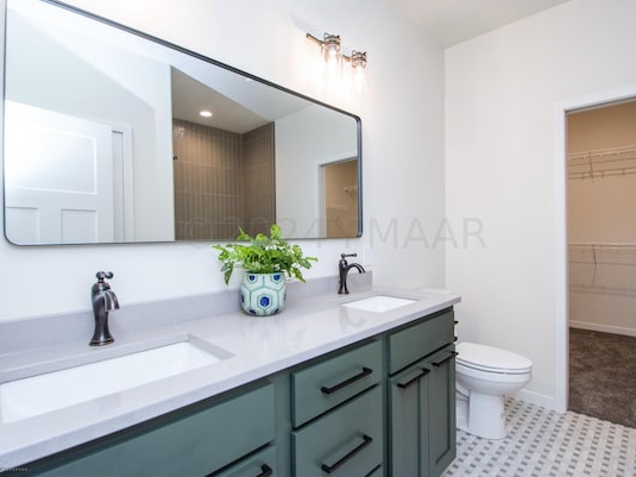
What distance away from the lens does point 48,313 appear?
1.01 metres

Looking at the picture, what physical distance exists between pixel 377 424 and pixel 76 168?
125cm

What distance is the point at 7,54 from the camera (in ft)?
3.14

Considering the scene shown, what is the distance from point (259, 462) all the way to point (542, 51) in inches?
110

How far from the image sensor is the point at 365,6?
201cm

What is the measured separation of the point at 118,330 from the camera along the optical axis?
1103 millimetres

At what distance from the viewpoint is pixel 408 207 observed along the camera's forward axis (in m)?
2.34

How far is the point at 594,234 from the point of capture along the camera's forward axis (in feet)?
11.9

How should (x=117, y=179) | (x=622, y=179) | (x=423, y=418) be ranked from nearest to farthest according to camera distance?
(x=117, y=179)
(x=423, y=418)
(x=622, y=179)

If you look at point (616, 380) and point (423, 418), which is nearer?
point (423, 418)

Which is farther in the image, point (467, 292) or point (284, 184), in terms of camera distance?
point (467, 292)

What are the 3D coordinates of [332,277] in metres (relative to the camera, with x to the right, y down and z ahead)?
(0.08, 0.20, 1.80)

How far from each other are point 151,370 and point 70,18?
105 cm

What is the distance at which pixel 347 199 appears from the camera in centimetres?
193

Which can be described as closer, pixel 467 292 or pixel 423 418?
pixel 423 418

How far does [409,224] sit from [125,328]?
1761mm

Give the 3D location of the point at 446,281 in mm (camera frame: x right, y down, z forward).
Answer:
(1023, 338, 2729)

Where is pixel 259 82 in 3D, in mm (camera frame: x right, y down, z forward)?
(-248, -674, 1515)

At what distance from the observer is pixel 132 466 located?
64 cm

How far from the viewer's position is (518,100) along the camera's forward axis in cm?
235

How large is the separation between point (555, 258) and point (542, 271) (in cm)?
12

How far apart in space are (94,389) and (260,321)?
0.49 m

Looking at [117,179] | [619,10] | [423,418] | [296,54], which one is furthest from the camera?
[619,10]
